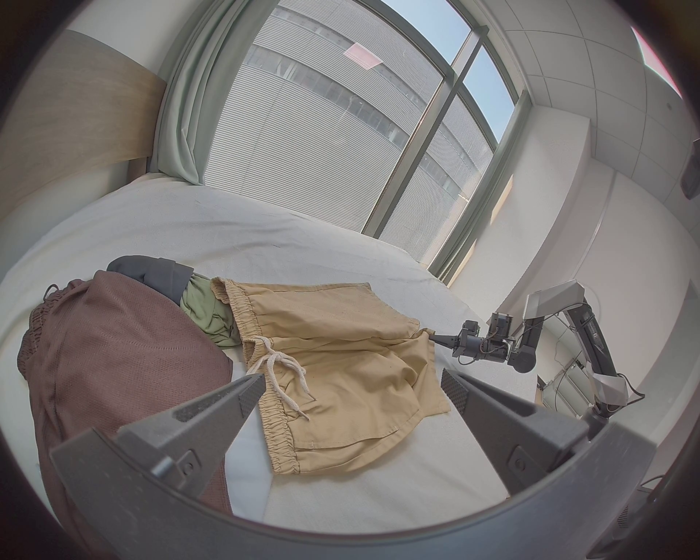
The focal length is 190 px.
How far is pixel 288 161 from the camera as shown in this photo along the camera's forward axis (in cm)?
104.4

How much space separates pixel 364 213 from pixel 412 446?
155.4 centimetres

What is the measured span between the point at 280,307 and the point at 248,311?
4.7 cm

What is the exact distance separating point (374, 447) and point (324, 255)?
62.1 cm

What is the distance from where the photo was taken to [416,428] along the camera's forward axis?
10.31 inches

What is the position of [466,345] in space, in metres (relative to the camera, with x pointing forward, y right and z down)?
(0.411, 0.290, 0.162)

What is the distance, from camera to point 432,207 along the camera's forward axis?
1.70m

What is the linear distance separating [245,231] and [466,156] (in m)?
2.10

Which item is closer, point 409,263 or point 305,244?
point 305,244

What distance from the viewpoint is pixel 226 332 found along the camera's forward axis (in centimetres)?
24.8

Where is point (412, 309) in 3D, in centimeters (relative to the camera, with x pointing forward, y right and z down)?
(66.3, 22.7, 10.7)

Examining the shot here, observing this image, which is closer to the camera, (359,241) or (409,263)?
(359,241)

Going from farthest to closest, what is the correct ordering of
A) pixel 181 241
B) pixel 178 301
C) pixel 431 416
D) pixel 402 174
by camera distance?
pixel 402 174 > pixel 181 241 > pixel 431 416 > pixel 178 301

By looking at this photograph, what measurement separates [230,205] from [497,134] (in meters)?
2.72

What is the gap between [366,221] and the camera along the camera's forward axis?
62.89 inches

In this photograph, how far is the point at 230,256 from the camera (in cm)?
41.7

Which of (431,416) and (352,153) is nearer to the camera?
(431,416)

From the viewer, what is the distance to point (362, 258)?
907 mm

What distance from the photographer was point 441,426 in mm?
281

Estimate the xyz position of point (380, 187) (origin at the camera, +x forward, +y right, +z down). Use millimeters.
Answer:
(1470, 257, -769)

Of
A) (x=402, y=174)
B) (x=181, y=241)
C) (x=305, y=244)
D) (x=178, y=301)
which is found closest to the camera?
(x=178, y=301)

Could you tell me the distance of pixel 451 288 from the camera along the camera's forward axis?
2057 millimetres

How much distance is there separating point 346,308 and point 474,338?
1.110 feet
